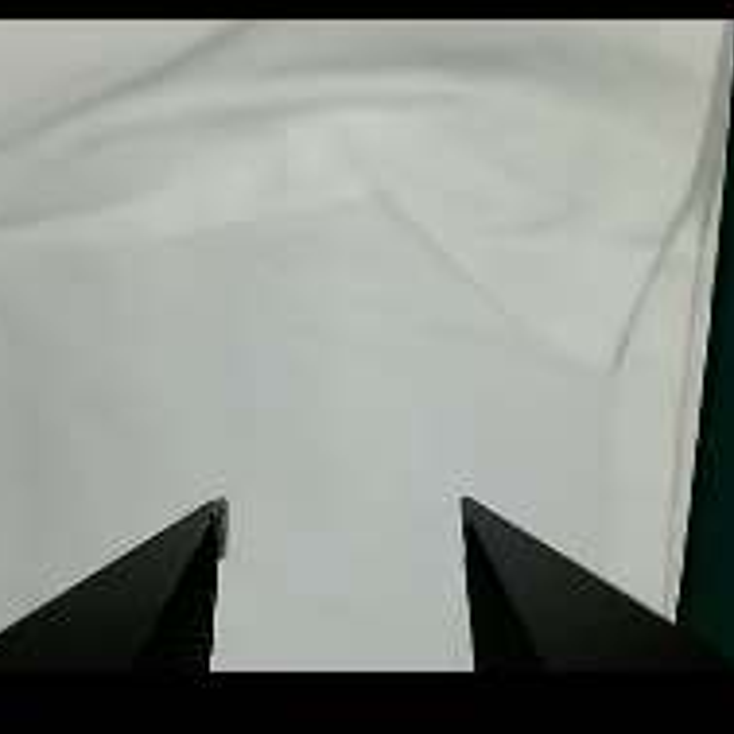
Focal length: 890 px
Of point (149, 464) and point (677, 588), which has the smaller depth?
point (677, 588)

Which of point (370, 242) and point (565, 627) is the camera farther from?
point (370, 242)

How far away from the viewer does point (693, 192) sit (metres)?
0.309 m

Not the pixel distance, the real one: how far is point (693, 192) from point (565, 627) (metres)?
0.231 m

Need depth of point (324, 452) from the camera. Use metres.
0.360 m

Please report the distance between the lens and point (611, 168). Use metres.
0.317 m

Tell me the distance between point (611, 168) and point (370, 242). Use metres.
0.089 m

